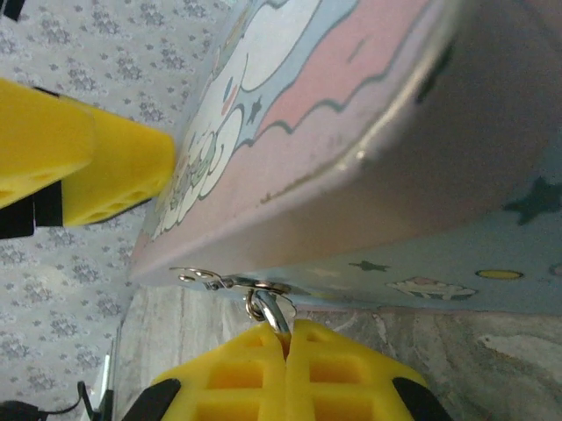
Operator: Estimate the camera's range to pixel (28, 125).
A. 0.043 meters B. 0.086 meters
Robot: B
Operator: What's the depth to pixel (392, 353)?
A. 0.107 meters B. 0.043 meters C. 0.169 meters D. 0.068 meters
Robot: A
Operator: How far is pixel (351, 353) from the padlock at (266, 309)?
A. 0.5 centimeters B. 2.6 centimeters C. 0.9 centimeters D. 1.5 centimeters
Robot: B
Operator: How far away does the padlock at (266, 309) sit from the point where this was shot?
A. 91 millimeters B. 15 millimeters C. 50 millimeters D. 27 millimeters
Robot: A
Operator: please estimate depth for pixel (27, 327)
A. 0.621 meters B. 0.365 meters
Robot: A
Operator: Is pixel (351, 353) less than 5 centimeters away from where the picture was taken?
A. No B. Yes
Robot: A
